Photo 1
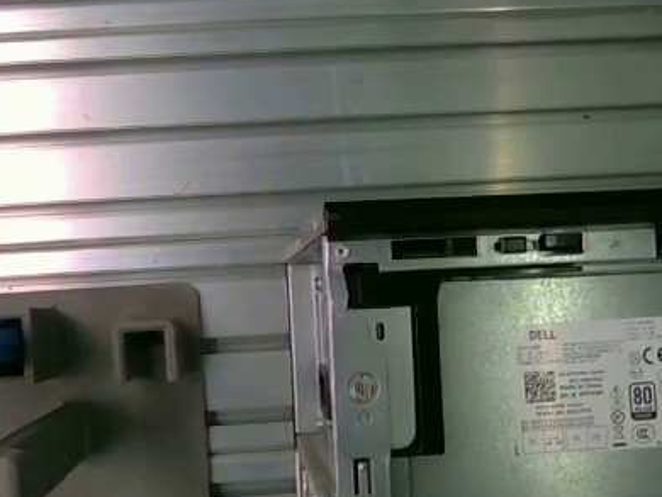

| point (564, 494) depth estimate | 22.2 centimetres |
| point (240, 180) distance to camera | 37.4 centimetres |
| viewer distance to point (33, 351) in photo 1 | 31.0 centimetres |
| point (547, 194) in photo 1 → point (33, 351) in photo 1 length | 23.9 centimetres |
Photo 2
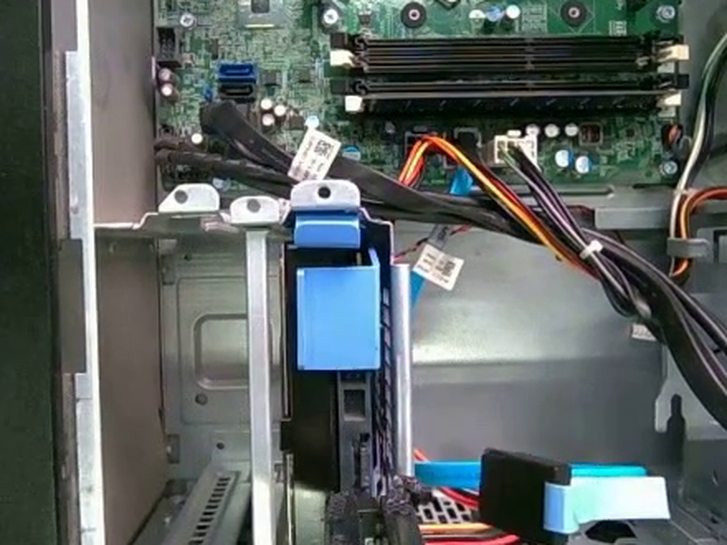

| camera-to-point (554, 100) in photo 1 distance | 40.3 centimetres |
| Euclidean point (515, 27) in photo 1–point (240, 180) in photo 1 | 18.0 centimetres |
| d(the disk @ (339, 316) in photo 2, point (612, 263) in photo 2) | 13.7 centimetres |
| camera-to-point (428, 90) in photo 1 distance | 39.3 centimetres |
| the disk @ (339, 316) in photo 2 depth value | 16.5 centimetres |
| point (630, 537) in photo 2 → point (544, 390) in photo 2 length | 7.7 centimetres |
